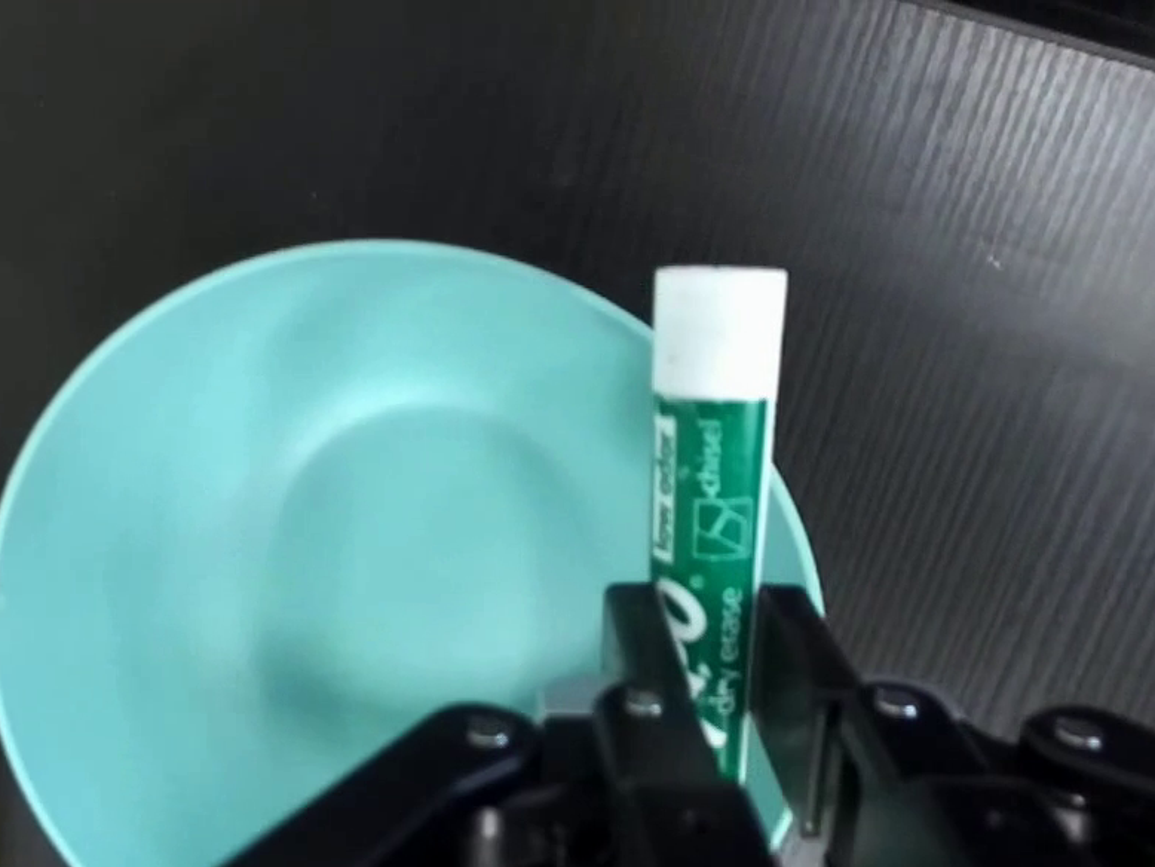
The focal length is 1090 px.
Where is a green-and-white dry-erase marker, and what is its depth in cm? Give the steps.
Location: (717, 460)
Endpoints: (654, 514), (765, 522)
Size in pixels = sqrt((765 - 654)^2 + (522 - 514)^2) = 111 px
Physical size ≈ 1.7 cm
Depth = focal length * physical size / size in pixels = 1090 * 1.7 / 111 = 16.7 cm
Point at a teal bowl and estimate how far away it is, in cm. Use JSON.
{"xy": [394, 548], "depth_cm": 29.4}
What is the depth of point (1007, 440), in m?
0.268
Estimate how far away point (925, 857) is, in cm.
9.7
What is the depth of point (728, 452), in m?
0.159
